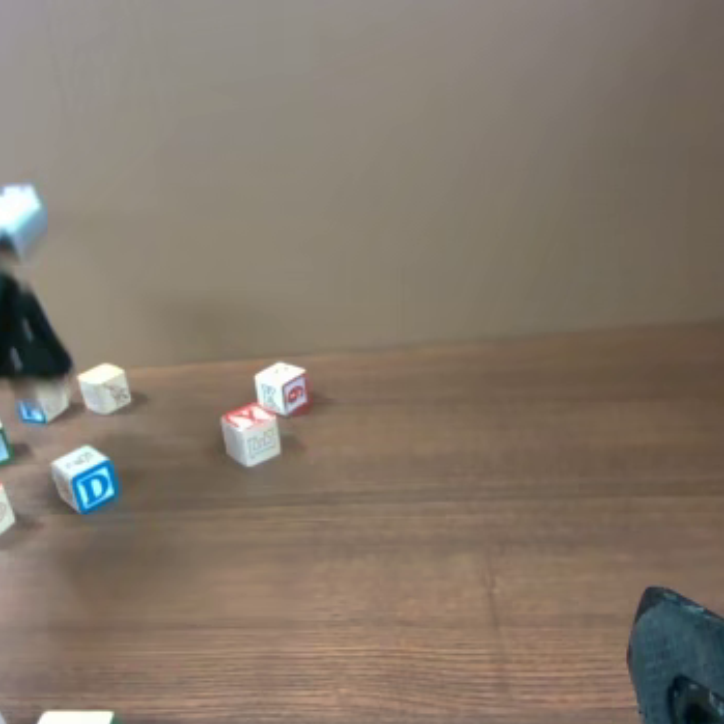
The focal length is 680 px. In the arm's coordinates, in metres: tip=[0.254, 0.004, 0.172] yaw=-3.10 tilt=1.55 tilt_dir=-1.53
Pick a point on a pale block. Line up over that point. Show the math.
Pale block: pixel (252, 432)
Going straight down, the gripper lands: below the picture
Gap right in the picture: about -0.054 m
Gap up in the picture: about 0.331 m
Picture right, in the arm's axes = (cos(yaw), sin(yaw)) = (cos(-3.10), sin(-3.10)) = (-0.999, -0.042)
Picture up, in the arm's axes = (-sin(yaw), cos(yaw)) = (0.042, -0.999)
Move = gap right * picture right + gap up * picture up = -0.054 * (-0.999, -0.042) + 0.331 * (0.042, -0.999) = (0.068, -0.328) m
New position = tip + move = (0.254, 0.004) + (0.068, -0.328) = (0.322, -0.324) m
Distance to move = sqrt(0.068^2 + (-0.328)^2) = 0.335 m
Lined up already (within 0.02 m)? 0.335 >= 0.02, so no
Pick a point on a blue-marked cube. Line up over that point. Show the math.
Blue-marked cube: pixel (79, 469)
Going straight down, the gripper lands: below the picture
Gap right in the picture: about -0.165 m
Gap up in the picture: about 0.296 m
Picture right, in the arm's axes = (cos(yaw), sin(yaw)) = (cos(-3.10), sin(-3.10)) = (-0.999, -0.042)
Picture up, in the arm's axes = (-sin(yaw), cos(yaw)) = (0.042, -0.999)
Move = gap right * picture right + gap up * picture up = -0.165 * (-0.999, -0.042) + 0.296 * (0.042, -0.999) = (0.177, -0.289) m
New position = tip + move = (0.254, 0.004) + (0.177, -0.289) = (0.431, -0.285) m
Distance to move = sqrt(0.177^2 + (-0.289)^2) = 0.339 m
Lined up already (within 0.02 m)? 0.339 >= 0.02, so no
